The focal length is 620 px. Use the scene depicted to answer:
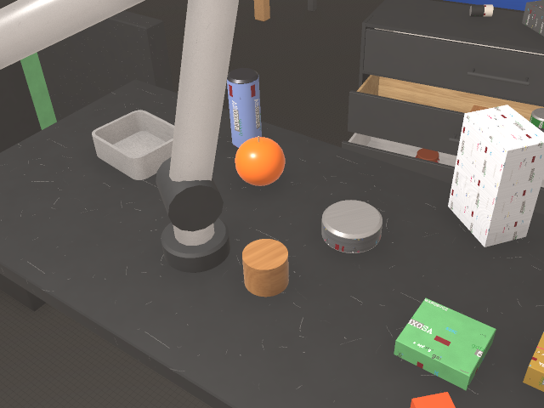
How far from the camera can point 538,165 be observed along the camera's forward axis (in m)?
0.79

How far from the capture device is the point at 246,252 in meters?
0.80

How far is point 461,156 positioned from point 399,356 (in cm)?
31.1

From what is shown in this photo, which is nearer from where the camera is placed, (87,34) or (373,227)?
(373,227)

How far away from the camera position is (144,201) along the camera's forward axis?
3.180 feet

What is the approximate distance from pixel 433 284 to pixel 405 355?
13.4 centimetres

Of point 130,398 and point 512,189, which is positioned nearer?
point 512,189

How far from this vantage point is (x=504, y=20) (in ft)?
5.84

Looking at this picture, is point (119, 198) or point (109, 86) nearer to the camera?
point (119, 198)

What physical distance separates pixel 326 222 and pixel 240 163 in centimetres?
18.0

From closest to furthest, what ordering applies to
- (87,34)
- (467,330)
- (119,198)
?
(467,330) → (119,198) → (87,34)

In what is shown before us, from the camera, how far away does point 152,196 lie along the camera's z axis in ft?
3.21

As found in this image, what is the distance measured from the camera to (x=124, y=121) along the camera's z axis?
1.10m

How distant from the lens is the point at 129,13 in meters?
1.92

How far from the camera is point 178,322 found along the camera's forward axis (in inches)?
30.30

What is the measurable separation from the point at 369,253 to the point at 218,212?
223 mm

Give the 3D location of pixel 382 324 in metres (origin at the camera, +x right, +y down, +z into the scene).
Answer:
(0.135, 0.148, 0.756)

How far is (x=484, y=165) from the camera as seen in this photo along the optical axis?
81.6cm

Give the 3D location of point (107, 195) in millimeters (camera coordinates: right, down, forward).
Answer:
(-264, -14, 987)

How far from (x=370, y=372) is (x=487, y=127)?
0.35 meters

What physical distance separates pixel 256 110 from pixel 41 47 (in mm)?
427

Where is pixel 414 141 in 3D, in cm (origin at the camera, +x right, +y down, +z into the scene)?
(41.8, -18.3, 180.7)

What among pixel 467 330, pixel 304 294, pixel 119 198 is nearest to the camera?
pixel 467 330
